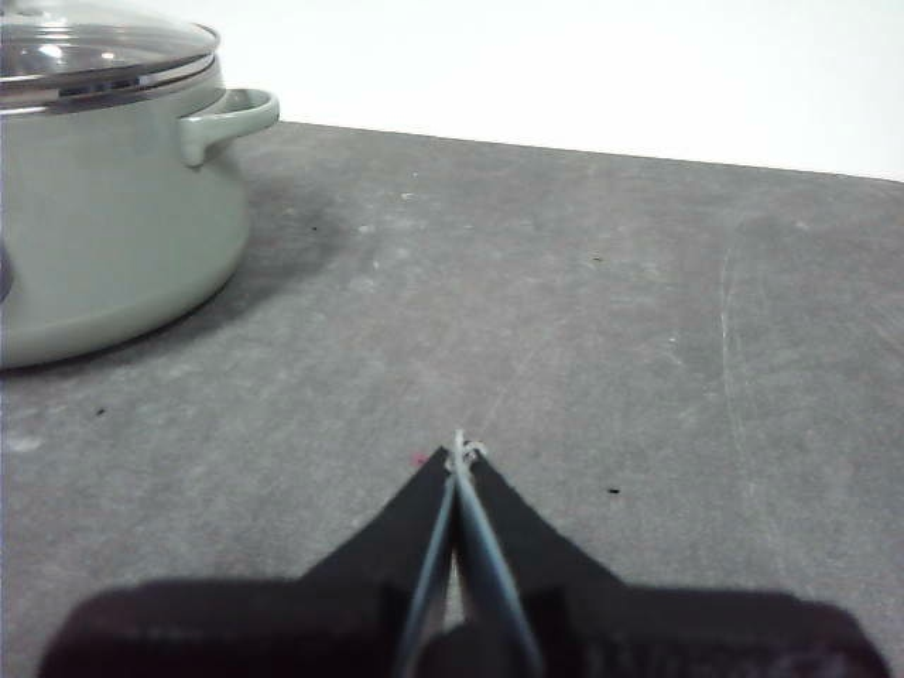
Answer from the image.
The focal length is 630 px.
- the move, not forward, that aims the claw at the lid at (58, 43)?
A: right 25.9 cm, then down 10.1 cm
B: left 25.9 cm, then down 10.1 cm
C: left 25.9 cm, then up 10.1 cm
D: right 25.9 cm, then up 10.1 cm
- C
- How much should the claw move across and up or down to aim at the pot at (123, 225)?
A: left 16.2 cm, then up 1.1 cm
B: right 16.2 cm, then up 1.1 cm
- A
